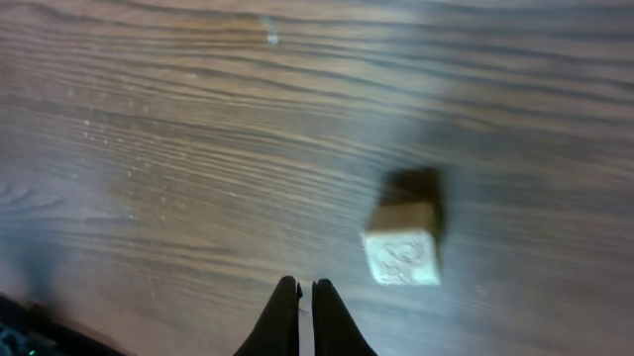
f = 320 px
Q: For my lab report, what is the width of the tan cube at (x=399, y=243)? Roughly is fine. Tell me briefly.
A: Close to 3 centimeters.
Q: What depth would a depth sensor at the camera report for the tan cube at (x=399, y=243)? Roughly is fine. Tell me briefly.
A: 14 centimeters or so.
